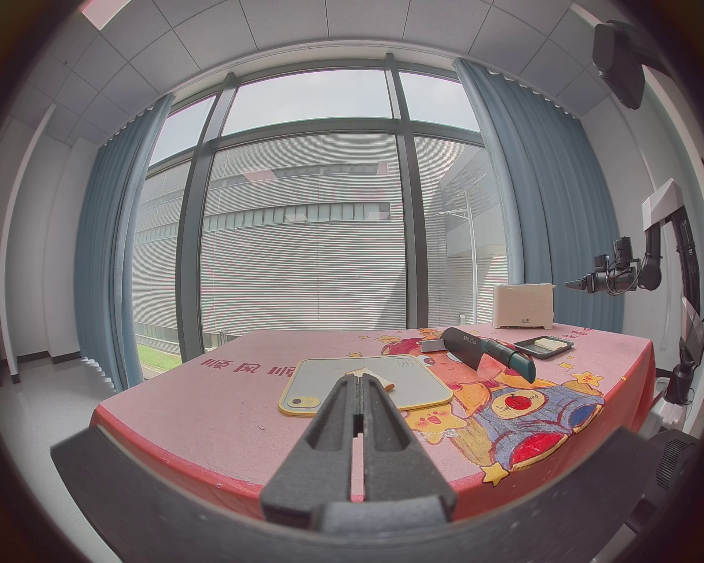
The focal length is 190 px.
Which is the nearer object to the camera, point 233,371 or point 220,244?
point 233,371

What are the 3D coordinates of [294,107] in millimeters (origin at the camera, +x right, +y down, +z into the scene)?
(-449, -1291, 1119)

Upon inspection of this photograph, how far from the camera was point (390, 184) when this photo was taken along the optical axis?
1103 mm

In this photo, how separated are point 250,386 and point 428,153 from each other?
144.9 centimetres

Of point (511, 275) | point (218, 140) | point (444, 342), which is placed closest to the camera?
point (444, 342)

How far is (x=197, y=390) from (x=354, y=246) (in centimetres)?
97.6

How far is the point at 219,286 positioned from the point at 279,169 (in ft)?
2.783

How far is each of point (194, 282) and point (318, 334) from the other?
3.390ft

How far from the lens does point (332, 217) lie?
1095 mm

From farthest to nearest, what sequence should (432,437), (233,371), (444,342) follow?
(444,342), (233,371), (432,437)

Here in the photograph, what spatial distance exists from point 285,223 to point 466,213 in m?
1.110

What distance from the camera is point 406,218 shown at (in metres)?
1.049

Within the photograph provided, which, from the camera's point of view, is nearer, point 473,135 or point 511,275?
point 511,275

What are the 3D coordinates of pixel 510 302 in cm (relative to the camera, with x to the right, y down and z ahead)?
(55.8, 8.5, 57.2)

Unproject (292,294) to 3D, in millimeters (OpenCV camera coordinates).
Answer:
(-361, 91, 1089)

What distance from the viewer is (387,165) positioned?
1104mm

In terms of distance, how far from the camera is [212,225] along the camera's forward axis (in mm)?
1096

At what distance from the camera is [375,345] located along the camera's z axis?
517mm

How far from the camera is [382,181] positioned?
3.618 ft

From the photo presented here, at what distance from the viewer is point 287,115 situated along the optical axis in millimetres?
1113

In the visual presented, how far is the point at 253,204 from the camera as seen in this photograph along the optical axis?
1.093 metres

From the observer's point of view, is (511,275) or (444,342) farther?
(511,275)

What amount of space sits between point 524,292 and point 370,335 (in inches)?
22.36
